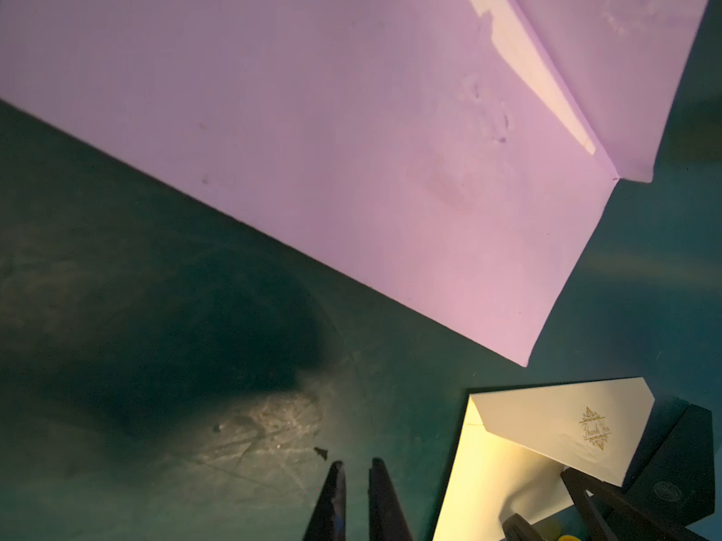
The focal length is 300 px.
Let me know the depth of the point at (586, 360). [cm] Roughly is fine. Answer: 20 cm.
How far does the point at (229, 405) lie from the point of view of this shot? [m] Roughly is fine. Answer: 0.10 m.
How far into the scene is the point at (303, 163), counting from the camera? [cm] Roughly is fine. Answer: 9 cm.
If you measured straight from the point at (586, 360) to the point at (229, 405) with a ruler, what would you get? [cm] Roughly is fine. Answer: 22 cm.
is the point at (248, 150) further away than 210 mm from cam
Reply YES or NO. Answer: NO.
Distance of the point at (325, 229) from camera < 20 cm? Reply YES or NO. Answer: YES.
